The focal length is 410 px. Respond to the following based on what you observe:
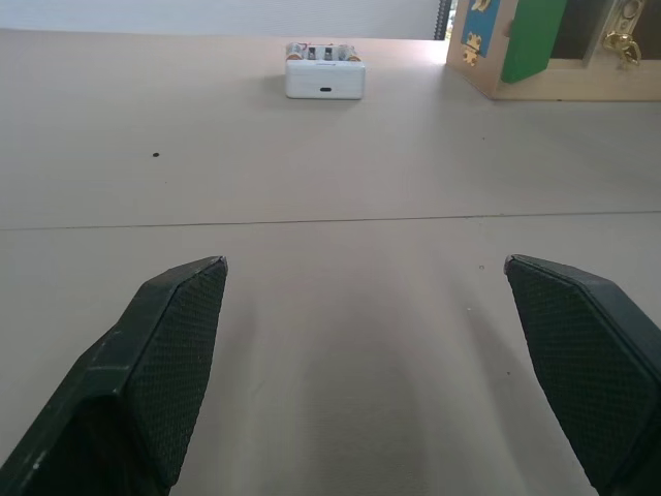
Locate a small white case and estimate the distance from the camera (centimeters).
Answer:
(325,70), 30.4 centimeters

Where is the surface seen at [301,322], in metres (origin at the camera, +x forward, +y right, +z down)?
(0.133, -0.010, 0.024)

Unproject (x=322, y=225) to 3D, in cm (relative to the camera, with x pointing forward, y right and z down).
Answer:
(18.1, -0.4, -1.1)

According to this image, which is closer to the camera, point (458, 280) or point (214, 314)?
point (214, 314)

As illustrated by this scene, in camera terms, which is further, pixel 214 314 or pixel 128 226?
pixel 128 226

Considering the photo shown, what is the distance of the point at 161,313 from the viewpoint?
0.218 feet

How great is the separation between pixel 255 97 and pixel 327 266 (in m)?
0.218

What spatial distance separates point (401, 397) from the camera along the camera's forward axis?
0.371ft

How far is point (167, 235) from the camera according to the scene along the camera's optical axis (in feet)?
0.557

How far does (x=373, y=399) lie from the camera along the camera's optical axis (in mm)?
112

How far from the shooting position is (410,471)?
9.8 cm

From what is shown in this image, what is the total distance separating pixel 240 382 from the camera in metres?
0.114

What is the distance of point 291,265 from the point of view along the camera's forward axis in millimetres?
156

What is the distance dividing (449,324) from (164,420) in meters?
0.096

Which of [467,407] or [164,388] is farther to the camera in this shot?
[467,407]

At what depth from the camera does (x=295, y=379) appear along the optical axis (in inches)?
4.57

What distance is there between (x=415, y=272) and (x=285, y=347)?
6.0 centimetres

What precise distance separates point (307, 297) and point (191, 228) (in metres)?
0.066
